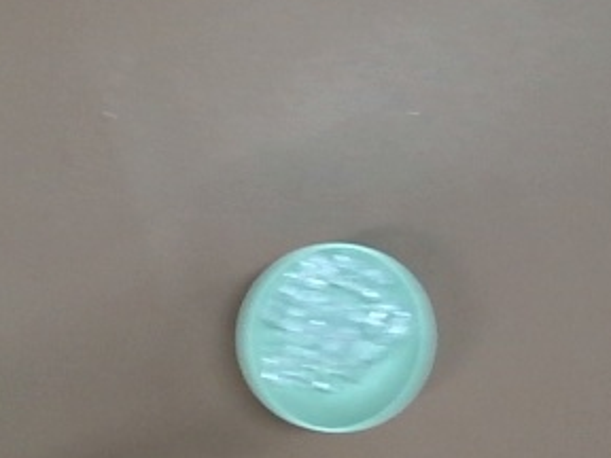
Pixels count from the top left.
<question>camera to the mint green bowl distance pls
Use a full sentence.</question>
<answer>Looking through the camera, the mint green bowl is about 23.6 inches away.</answer>
<question>Give me the width of the mint green bowl, please. Use a full sentence.</question>
<answer>The mint green bowl has a width of 5.6 inches.</answer>
